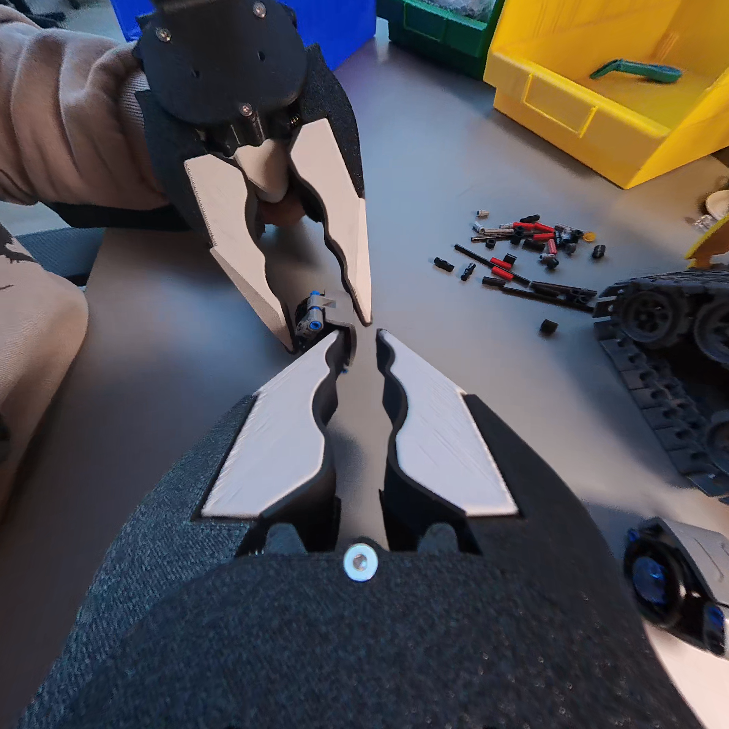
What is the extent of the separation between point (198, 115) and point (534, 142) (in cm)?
33.5

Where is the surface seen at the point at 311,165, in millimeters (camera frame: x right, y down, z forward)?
(-27, -99, 152)

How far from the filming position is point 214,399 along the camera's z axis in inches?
7.47

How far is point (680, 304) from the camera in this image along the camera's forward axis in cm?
16.6

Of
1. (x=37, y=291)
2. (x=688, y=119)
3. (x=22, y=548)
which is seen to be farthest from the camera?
(x=688, y=119)

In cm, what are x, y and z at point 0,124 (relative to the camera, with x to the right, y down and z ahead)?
(-24.6, -16.2, 20.7)

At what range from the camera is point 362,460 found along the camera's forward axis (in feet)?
0.557

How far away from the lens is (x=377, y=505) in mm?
159

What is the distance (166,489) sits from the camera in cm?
6.7

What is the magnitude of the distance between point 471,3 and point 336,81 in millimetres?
373

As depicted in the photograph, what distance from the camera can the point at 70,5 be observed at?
2.769 metres

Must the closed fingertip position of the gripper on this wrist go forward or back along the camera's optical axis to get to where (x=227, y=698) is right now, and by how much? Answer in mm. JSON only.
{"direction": "back", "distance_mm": 114}

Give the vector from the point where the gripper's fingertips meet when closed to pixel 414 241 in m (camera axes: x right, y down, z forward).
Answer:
(0.041, -0.088, 0.101)

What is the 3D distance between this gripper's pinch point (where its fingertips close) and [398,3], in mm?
523

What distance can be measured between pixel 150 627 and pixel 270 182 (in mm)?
195

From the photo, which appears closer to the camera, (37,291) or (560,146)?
(37,291)

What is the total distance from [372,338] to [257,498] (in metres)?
0.153

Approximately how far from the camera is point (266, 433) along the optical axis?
81 mm

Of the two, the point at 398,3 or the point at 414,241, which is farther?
the point at 398,3

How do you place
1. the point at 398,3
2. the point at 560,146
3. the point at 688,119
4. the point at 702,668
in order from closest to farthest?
the point at 702,668, the point at 688,119, the point at 560,146, the point at 398,3

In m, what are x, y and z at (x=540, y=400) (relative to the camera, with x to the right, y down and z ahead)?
(0.106, 0.021, 0.184)

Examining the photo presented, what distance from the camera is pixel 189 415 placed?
18.5cm

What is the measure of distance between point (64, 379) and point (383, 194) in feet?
0.933

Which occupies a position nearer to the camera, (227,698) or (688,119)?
(227,698)

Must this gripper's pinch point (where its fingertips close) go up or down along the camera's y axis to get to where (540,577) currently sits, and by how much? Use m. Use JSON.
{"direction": "down", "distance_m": 0.052}

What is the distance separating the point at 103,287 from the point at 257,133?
0.586 feet

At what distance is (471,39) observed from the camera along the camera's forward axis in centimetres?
35.5
